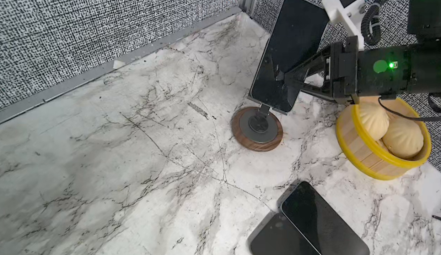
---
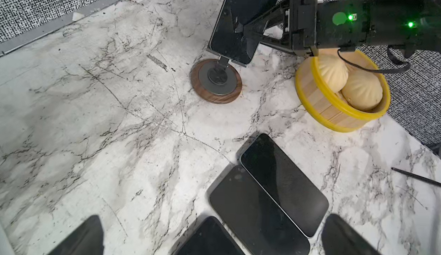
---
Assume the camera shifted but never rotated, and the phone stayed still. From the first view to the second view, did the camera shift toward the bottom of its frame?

yes

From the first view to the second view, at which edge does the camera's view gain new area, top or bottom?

bottom

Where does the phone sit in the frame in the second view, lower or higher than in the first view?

higher

